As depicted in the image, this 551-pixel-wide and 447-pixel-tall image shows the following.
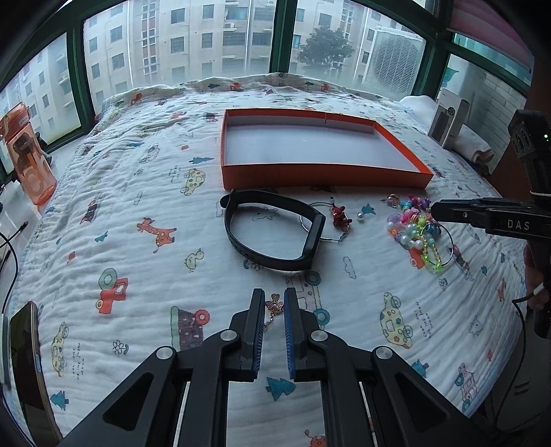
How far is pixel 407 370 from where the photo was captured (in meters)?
0.051

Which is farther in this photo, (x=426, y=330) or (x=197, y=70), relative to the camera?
(x=197, y=70)

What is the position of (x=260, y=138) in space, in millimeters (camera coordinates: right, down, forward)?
(-24, -155, 298)

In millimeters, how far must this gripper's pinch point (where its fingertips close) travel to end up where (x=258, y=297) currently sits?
28

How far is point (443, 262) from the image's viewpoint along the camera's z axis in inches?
7.21

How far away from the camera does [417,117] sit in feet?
1.754

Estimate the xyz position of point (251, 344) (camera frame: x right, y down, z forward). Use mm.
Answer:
(-9, 39, 72)

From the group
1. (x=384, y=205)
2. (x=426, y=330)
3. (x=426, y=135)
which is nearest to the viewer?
(x=426, y=330)

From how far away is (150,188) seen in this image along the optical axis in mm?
216

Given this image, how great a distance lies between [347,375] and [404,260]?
0.545ft

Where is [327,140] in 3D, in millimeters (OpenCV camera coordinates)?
(85, -163, 317)

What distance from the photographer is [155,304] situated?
0.447 feet

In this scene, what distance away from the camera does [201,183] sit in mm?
225

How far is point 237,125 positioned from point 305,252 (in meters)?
0.284

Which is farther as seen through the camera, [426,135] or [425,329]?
[426,135]

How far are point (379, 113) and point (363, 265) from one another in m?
0.550

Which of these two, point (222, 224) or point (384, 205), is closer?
point (222, 224)

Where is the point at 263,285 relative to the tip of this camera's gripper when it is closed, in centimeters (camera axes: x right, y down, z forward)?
(-0.9, 0.0, 2.6)

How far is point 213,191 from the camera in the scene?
217 millimetres

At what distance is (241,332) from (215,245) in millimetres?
108

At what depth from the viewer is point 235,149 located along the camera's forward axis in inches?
10.74

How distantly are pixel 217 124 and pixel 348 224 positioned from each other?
294 mm

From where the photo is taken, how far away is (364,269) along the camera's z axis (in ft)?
0.565

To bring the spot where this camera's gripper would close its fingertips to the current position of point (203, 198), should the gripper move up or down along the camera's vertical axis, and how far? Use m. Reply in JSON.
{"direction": "up", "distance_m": 0.077}

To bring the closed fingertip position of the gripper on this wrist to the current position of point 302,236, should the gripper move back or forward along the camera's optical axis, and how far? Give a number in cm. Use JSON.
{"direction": "forward", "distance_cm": 5.9}

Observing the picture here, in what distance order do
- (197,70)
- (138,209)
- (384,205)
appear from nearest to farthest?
(138,209), (384,205), (197,70)

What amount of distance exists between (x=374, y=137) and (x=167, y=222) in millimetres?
400
